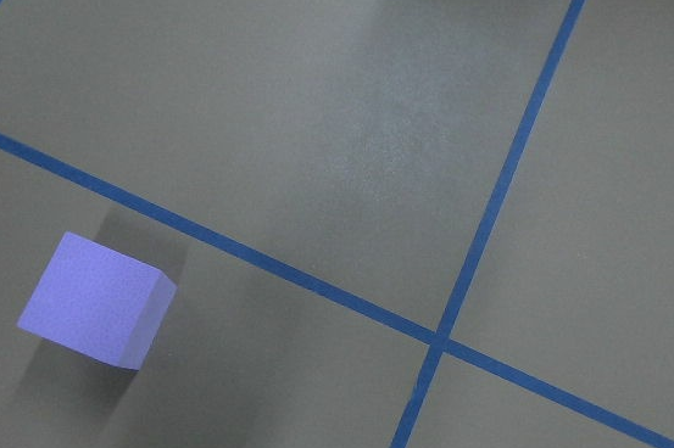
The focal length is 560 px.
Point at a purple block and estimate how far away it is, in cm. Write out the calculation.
Pixel: (100, 302)
Opposite edges: (78, 350), (118, 254)
Span in pixels = √((118 − 78)² + (350 − 254)²) = 104 px
Real span ≈ 5.9 cm
Distance from the camera = focal length × real span / span in pixels = 560 × 5.9 / 104 = 31.8 cm
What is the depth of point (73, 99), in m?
0.404
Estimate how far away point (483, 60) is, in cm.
44.2
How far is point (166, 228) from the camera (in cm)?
39.4
